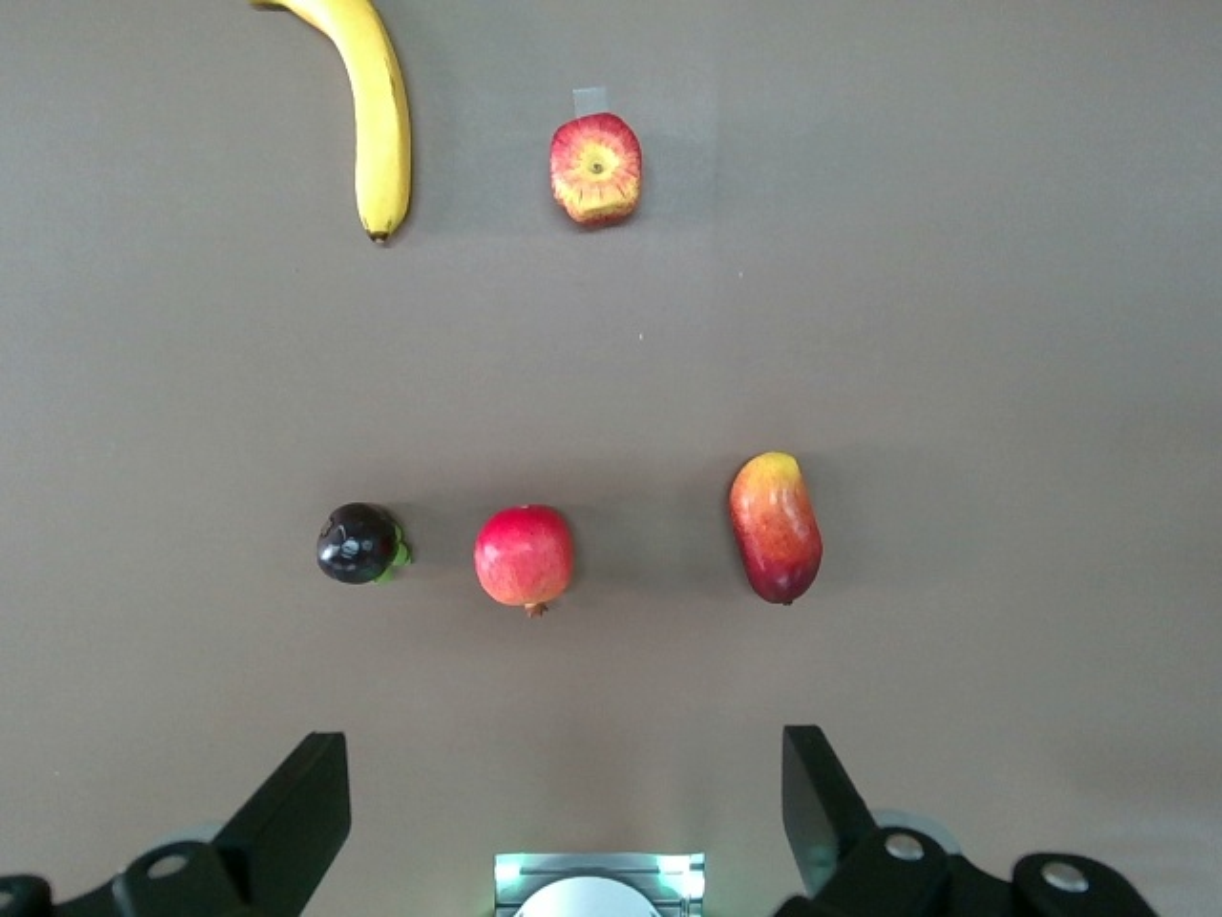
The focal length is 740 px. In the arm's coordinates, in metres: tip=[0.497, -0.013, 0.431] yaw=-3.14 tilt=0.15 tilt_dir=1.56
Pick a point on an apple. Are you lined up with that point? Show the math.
Apple: at (596, 170)
Spot straight below the gripper: (604, 414)
Gap right in the picture ≈ -0.001 m
Gap up in the picture ≈ 0.173 m
Picture right, in the arm's axes = (cos(yaw), sin(yaw)) = (cos(-3.14), sin(-3.14)) = (-1.000, -0.002)
Picture up, in the arm's axes = (-sin(yaw), cos(yaw)) = (0.002, -1.000)
Move = gap right × picture right + gap up × picture up = -0.001 × (-1.000, -0.002) + 0.173 × (0.002, -1.000) = (0.001, -0.173) m
Goal = tip + move = (0.497, -0.013) + (0.001, -0.173) = (0.498, -0.186) m
Length of the move = √(0.001² + (-0.173)²) = 0.173 m
Lined up (within 0.02 m)? 0.173 ≥ 0.02, so no
